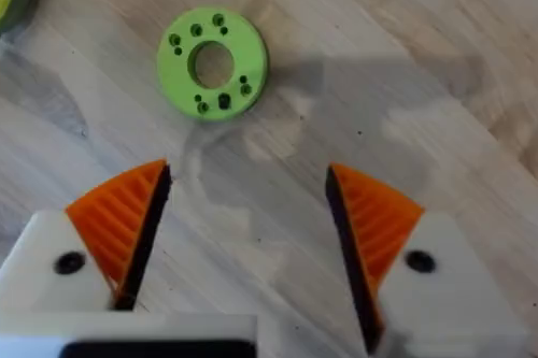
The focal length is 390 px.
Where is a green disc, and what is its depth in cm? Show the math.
Pixel: (209, 60)
Endpoints: (157, 63), (267, 63)
Apparent size = 267 − 157 = 110 px
Actual size ≈ 8.8 cm
Distance from the camera = focal length × actual size / apparent size = 390 × 8.8 / 110 = 31.2 cm
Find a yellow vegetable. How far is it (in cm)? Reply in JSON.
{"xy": [5, 0], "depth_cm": 31.2}
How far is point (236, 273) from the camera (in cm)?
37.3
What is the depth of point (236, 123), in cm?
34.0
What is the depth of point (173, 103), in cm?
32.3
